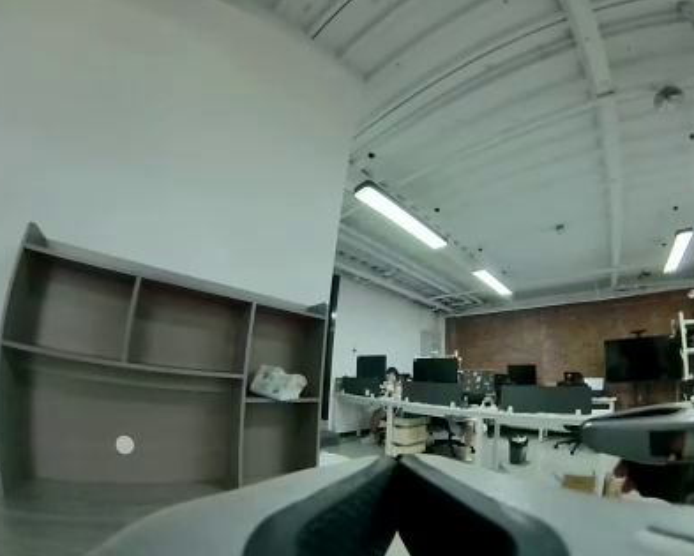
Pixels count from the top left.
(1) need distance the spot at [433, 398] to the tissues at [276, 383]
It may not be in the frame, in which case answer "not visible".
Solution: 2.30 metres
